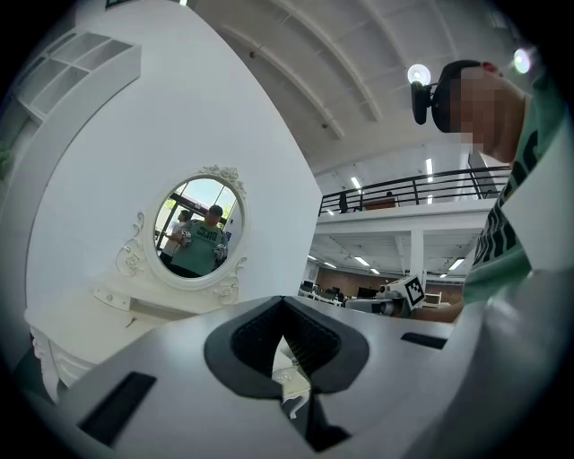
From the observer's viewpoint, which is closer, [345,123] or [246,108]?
[246,108]

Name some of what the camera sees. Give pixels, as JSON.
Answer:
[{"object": "mirror", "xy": [199, 226]}]

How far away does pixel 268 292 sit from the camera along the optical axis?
0.91 metres

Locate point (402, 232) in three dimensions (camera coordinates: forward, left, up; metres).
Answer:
(2.244, -2.334, -0.066)

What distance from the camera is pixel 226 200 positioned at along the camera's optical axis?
2.454 feet

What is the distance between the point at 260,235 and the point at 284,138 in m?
0.89

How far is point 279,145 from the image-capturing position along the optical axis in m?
1.03

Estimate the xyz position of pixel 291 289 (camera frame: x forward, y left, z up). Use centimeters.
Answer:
(106.3, -3.7, -49.5)

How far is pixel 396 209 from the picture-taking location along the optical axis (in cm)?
238.6

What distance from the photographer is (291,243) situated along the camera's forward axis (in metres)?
1.08

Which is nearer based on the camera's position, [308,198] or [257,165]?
[257,165]

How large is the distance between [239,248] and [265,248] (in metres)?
0.20

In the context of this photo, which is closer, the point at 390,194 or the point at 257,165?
the point at 257,165

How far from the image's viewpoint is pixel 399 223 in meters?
2.29

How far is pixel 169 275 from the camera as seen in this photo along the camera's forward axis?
50.7 cm

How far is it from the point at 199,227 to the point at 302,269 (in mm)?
875

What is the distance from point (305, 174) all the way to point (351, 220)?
8.088ft

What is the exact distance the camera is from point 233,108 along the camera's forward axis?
747 millimetres
